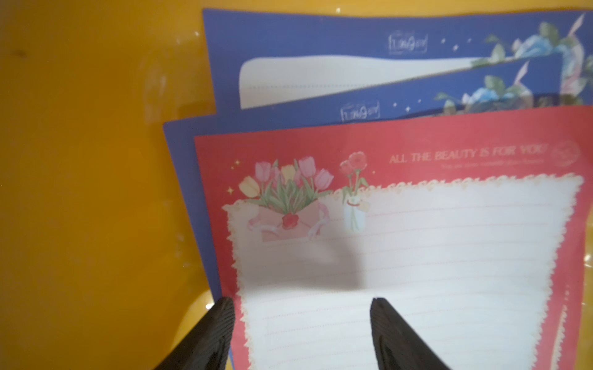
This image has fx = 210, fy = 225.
- L/R offset from the gripper to the sheet seen at 433,213 (cm; count right as positive): 6
- jaw tips to the sheet seen at 433,213 forward along the approach axis (cm): 2
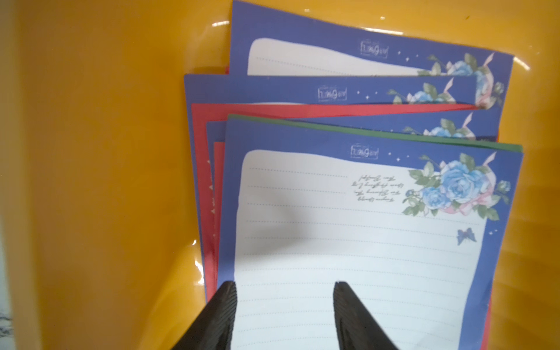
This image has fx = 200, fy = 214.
- L/R offset from the gripper to the stationery paper seen at 378,210 (cm; positive means right): 6
- jaw tips to the stationery paper seen at 378,210 forward along the approach axis (cm): 4
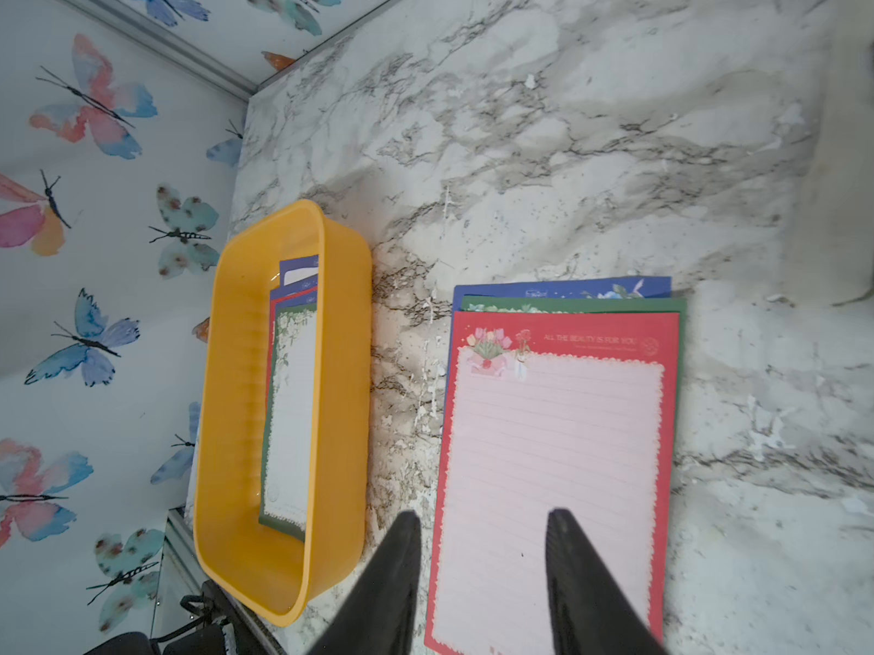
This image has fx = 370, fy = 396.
- L/R offset from the gripper to the yellow plastic tray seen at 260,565 (cm; count right as positive): -23
- jaw tips to the yellow plastic tray forward along the approach axis (cm): 18
